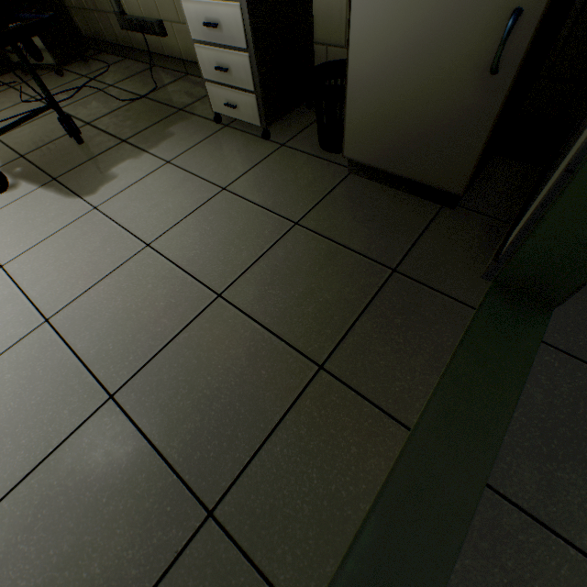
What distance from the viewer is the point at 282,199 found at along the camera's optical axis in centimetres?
149

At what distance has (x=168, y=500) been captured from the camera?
802 millimetres

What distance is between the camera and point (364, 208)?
140cm

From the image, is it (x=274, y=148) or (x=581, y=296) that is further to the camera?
(x=274, y=148)

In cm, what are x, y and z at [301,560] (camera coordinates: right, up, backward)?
(2, -64, -71)

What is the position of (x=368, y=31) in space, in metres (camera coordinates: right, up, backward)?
(0.26, 0.92, -1.04)

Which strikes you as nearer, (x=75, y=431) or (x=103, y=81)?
(x=75, y=431)

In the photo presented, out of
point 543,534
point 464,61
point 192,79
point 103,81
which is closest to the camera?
point 543,534

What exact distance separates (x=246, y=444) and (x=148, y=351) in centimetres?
50

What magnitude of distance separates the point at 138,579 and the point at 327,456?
0.54 m

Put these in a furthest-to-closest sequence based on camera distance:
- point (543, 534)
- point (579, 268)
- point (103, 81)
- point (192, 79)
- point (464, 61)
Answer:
point (103, 81)
point (192, 79)
point (464, 61)
point (579, 268)
point (543, 534)

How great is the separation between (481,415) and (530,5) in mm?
1103

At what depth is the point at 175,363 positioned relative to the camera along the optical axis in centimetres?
103

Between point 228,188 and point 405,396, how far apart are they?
4.33 feet

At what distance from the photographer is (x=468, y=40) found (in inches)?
35.0

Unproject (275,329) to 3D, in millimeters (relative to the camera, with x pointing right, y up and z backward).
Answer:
(-65, -132, -1071)

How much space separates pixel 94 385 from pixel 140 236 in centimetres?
73

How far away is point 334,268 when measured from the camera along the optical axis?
121 cm

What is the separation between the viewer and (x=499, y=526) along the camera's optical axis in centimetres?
71

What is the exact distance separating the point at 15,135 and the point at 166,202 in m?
1.71

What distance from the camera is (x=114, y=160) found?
1.87m

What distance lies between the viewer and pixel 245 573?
0.70 metres
